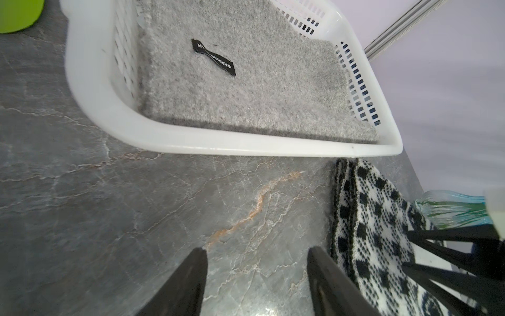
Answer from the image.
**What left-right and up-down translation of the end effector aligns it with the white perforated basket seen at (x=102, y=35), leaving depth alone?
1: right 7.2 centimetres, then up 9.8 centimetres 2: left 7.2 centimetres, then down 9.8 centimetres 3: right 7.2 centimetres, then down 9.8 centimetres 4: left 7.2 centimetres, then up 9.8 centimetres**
4

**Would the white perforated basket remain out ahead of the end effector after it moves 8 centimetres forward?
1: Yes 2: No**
2

